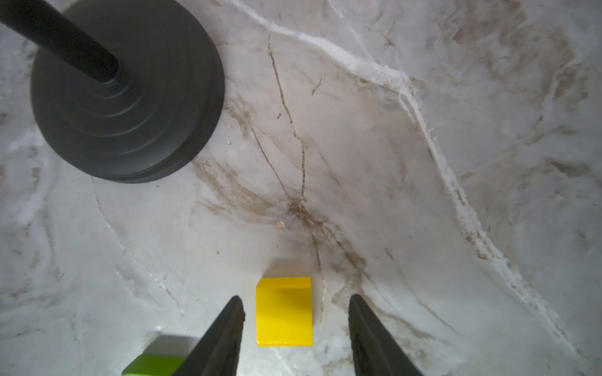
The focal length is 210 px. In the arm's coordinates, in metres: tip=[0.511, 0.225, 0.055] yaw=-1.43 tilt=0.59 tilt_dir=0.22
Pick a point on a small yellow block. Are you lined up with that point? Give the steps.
Small yellow block: at (284, 312)
Spot straight below the gripper: (296, 291)
Error right in the image ≈ -0.006 m
Error up in the image ≈ -0.010 m
Image right, in the arm's axes = (cos(yaw), sin(yaw)) = (cos(-1.43), sin(-1.43)) = (0.140, -0.990)
Image up, in the arm's axes = (-sin(yaw), cos(yaw)) = (0.990, 0.140)
Move = error right × image right + error up × image up = -0.006 × (0.140, -0.990) + (-0.010) × (0.990, 0.140) = (-0.011, 0.005) m
New position = tip + move = (0.511, 0.225) + (-0.011, 0.005) = (0.500, 0.230) m
Distance to move = √((-0.011)² + 0.005²) = 0.012 m
Lined up (within 0.02 m)? 0.012 < 0.02, so yes
